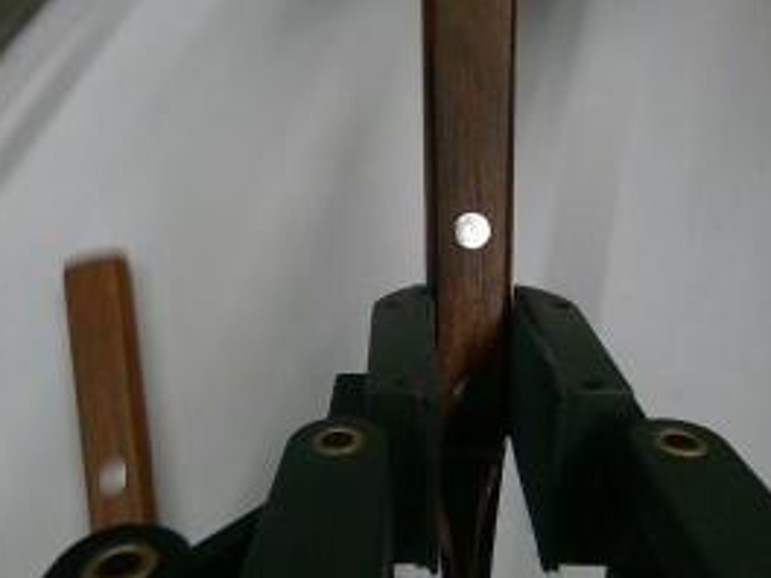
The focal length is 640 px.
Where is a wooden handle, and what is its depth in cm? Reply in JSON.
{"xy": [112, 410], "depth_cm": 14.8}
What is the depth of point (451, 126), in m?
0.09
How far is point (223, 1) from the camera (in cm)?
23.1
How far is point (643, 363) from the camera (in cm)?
16.9
